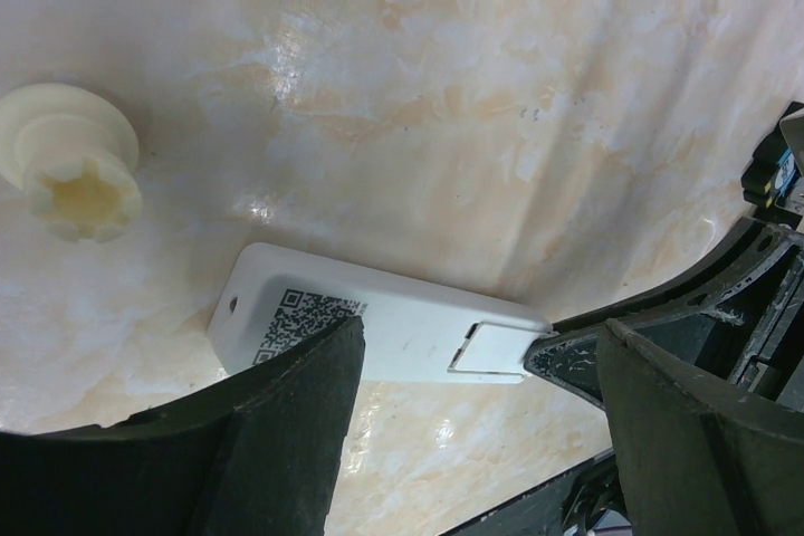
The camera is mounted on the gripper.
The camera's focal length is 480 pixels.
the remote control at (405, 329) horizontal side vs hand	left
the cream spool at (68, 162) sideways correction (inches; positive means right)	-2.5
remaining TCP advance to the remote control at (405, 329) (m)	0.011
